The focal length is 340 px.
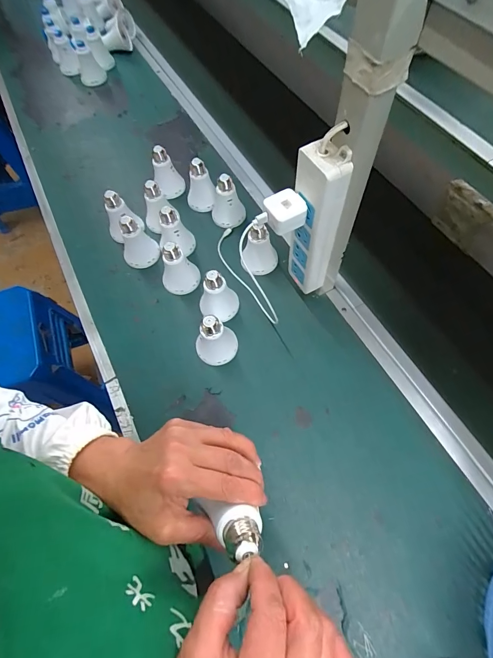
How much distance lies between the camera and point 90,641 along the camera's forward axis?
17.8 cm

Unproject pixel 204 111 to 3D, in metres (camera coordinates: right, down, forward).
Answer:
(-0.105, -0.539, 0.841)

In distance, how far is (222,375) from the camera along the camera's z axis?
0.522 metres

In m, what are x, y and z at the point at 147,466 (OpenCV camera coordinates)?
(-0.074, 0.103, 0.254)

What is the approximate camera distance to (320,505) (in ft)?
1.452

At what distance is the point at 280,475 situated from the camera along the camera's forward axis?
46.0 cm

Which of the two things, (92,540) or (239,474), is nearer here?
(92,540)

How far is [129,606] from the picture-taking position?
8.35 inches

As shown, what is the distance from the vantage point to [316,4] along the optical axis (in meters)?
0.297

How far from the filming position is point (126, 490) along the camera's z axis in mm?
258

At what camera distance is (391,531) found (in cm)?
42.7

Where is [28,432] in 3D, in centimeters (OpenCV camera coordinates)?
(-19.0, 9.0, 29.5)

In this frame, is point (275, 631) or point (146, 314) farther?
point (146, 314)

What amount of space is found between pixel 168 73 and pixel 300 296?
2.439 ft

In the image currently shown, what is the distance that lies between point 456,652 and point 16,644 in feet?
1.484

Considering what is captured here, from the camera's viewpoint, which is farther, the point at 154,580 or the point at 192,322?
the point at 192,322

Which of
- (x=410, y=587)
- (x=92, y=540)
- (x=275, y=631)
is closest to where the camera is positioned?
(x=275, y=631)

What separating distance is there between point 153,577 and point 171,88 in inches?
41.13

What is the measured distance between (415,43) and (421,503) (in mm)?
487

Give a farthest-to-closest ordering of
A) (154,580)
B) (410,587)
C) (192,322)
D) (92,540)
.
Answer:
1. (192,322)
2. (410,587)
3. (154,580)
4. (92,540)

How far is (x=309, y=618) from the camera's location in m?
0.181

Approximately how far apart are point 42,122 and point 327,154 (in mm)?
860

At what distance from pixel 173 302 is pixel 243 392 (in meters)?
0.199
